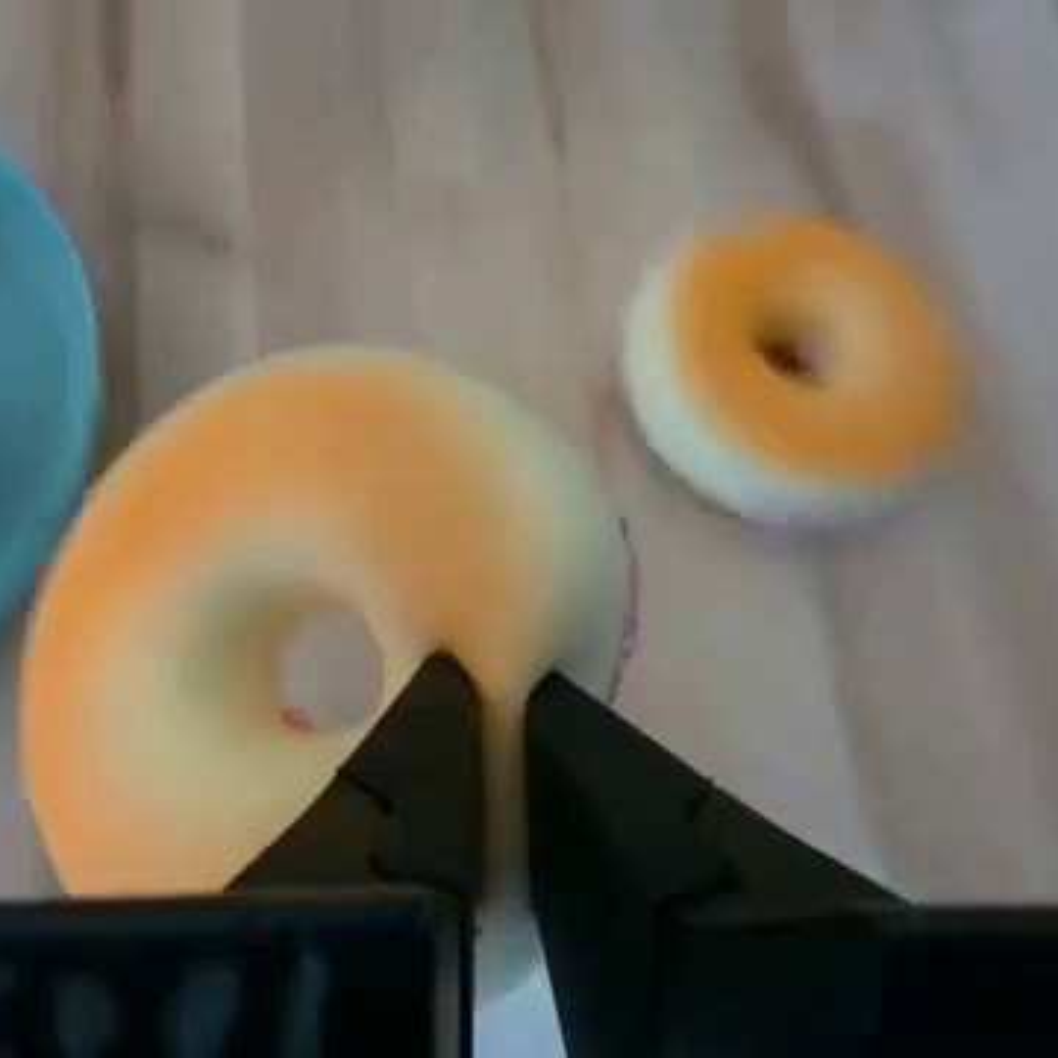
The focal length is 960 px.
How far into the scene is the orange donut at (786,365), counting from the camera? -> 23.0 centimeters
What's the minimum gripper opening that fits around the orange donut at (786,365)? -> 7.4 centimeters
